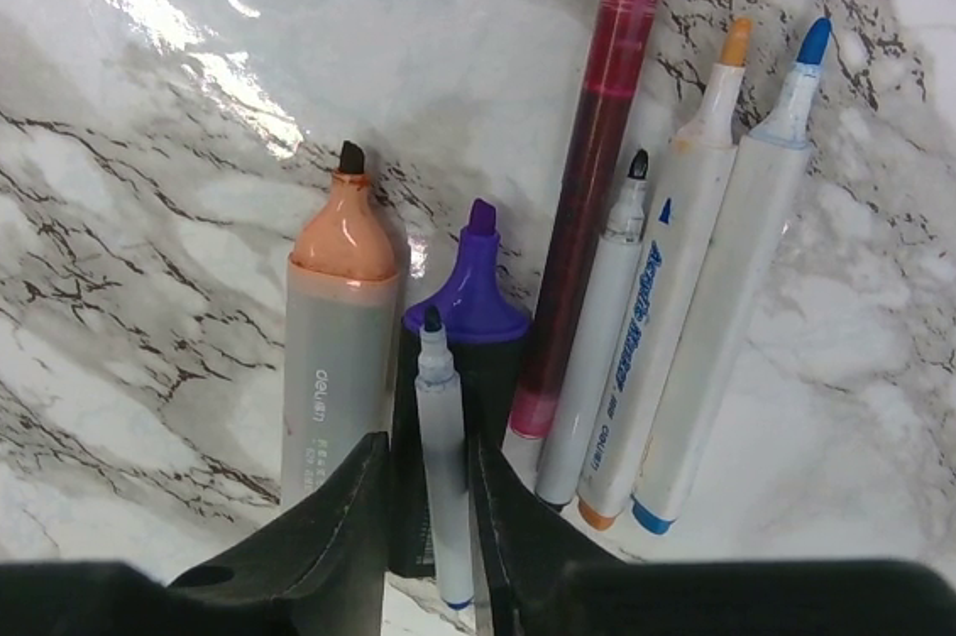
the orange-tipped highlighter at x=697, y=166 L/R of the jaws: right
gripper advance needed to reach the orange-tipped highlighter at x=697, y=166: 2.4 centimeters
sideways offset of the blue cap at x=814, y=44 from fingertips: right: 6.7 centimeters
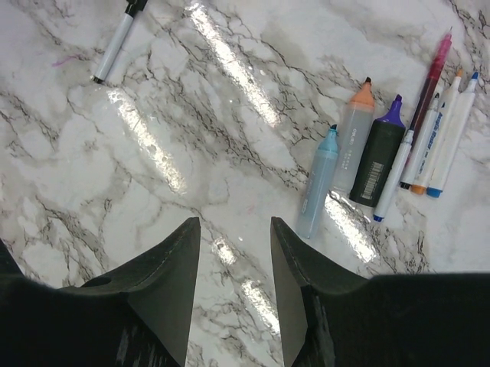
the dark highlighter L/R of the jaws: right
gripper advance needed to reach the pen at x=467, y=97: 13.7 centimeters
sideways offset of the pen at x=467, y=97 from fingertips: right: 19.4 centimeters
